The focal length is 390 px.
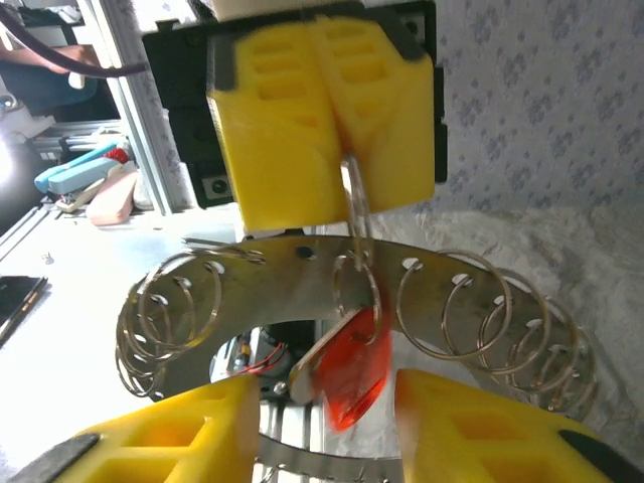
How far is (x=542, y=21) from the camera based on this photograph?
574 millimetres

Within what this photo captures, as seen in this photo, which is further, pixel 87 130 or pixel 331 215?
pixel 87 130

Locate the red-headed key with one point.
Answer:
[357,372]

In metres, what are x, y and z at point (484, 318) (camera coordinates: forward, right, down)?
(0.103, 0.042, 0.020)

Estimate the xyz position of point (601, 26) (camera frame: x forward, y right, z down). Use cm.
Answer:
(57.9, 41.3, -32.0)

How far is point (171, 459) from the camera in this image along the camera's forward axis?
0.193 ft

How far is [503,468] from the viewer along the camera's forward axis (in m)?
0.060

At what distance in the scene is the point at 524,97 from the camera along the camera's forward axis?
0.640 meters

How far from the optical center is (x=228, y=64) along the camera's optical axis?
9.4 centimetres

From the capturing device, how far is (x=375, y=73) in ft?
0.296

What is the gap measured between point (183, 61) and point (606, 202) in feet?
2.855

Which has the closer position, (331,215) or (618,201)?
(331,215)

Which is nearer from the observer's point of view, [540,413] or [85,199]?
[540,413]

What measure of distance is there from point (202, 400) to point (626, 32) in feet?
2.551

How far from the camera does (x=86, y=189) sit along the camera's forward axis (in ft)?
2.593

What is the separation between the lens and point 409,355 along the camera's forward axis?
0.466 m

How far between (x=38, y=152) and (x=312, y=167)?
48.87 inches

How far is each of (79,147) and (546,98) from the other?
1.070 metres
